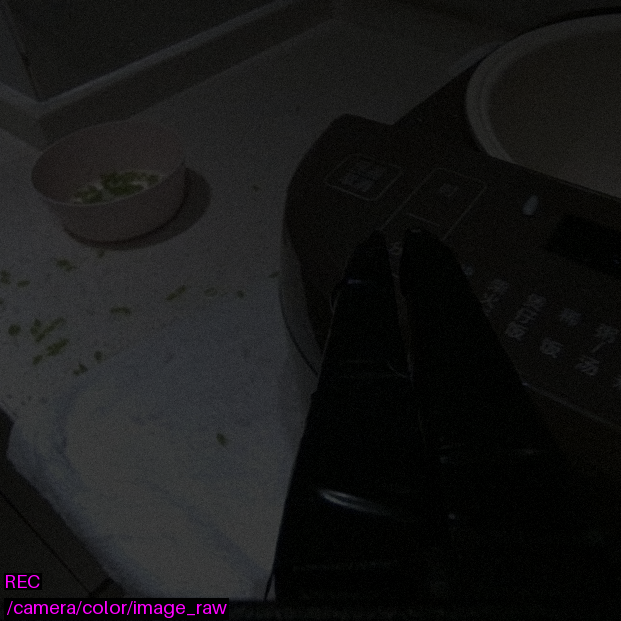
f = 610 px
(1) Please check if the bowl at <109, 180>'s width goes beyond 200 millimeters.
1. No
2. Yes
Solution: 1. No
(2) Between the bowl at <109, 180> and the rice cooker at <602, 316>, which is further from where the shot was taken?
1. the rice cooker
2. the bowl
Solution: 2. the bowl
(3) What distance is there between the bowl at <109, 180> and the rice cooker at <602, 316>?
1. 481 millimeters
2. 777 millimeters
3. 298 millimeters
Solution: 1. 481 millimeters
